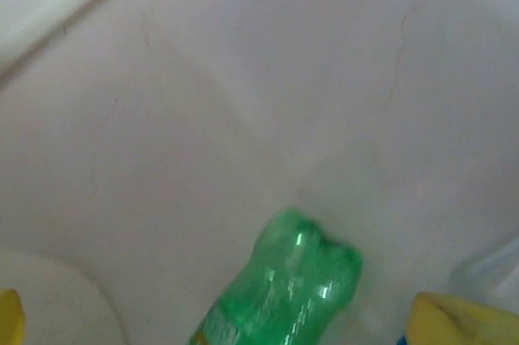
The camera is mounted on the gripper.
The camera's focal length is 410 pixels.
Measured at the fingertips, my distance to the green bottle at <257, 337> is 5.2 in.
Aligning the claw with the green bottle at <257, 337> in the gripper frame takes 0.9 in right and 4.0 in down.
